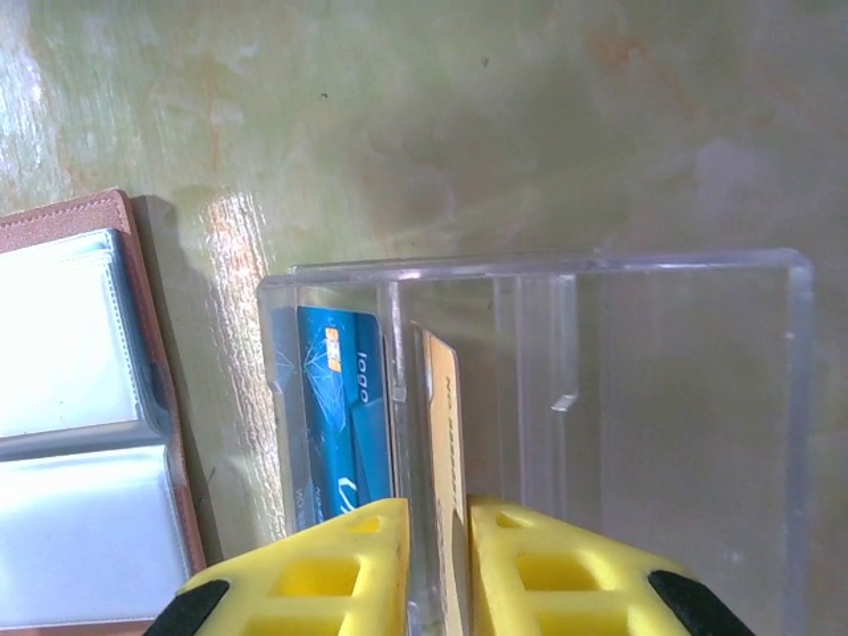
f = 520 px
the yellow-tan credit card seen at (447, 424) separation from fingertips (centimetres): 1.7
the blue credit card seen at (342, 412) separation from fingertips (centimetres): 4.6
the tray seen at (596, 265) separation from fingertips (centimetres): 8.2
the card holder seen at (66, 424) separation from fingertips (centimetres): 14.7
